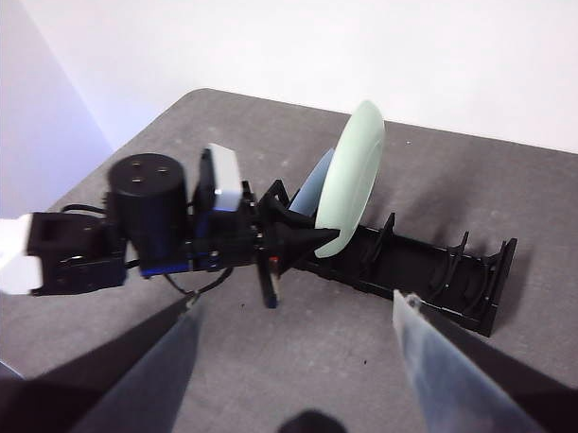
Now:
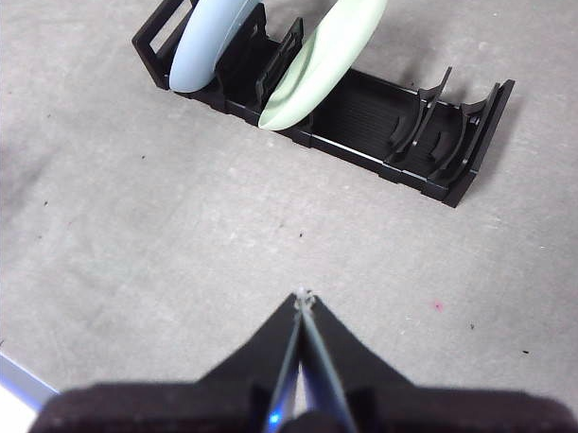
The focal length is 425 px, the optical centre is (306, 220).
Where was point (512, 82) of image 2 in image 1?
[515, 240]
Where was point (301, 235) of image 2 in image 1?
[365, 362]
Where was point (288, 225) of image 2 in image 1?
[354, 354]
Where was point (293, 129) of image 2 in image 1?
[354, 279]
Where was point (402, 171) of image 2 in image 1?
[441, 308]
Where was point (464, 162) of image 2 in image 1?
[487, 298]
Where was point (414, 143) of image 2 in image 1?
[446, 286]
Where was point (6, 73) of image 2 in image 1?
hidden
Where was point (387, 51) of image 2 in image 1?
[420, 221]
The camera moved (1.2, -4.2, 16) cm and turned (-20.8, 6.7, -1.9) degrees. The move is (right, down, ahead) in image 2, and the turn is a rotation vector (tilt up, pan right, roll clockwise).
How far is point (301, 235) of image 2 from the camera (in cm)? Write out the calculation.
Same point in image 1: (365, 362)
Lens distortion: small
With the camera's turn undone = (365, 362) rotated by (20.8, -6.7, 1.9) degrees = (311, 203)
Parallax in y = 203 - 235 = -32 px
Pixels from centre = 203 - 220 = -17 px
Depth = (focal length * move down - pixels from centre * move ahead) / parallax = (425 * (-4.2) - (-17) * 16) / (-32) = (-1785 - (-272)) / (-32) = -1513 / (-32) = 47.3 cm
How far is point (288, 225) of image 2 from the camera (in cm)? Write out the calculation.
Same point in image 1: (354, 354)
Lens distortion: small
With the camera's turn undone = (354, 354) rotated by (20.8, -6.7, 1.9) degrees = (301, 196)
Parallax in y = 196 - 225 = -29 px
Pixels from centre = 196 - 220 = -24 px
Depth = (focal length * move down - pixels from centre * move ahead) / parallax = (425 * (-4.2) - (-24) * 16) / (-29) = (-1785 - (-384)) / (-29) = -1401 / (-29) = 48.3 cm
